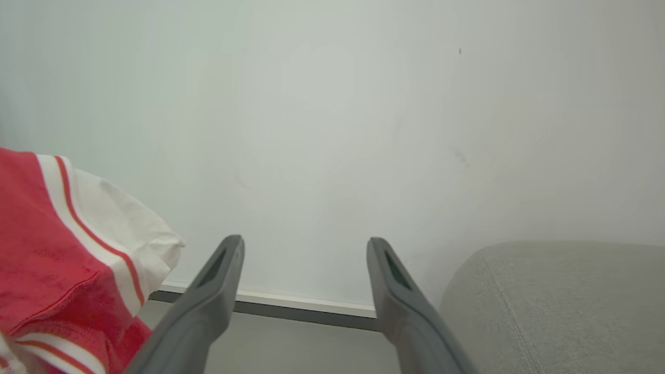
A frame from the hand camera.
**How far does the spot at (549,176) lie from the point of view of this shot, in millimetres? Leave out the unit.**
564

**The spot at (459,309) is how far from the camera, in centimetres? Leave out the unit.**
42.4

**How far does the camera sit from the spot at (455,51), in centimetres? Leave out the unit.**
52.7

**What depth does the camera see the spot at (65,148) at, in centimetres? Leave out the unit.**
69.5

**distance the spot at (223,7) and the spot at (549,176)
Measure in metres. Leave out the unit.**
0.633

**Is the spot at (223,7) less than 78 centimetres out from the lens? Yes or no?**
Yes.

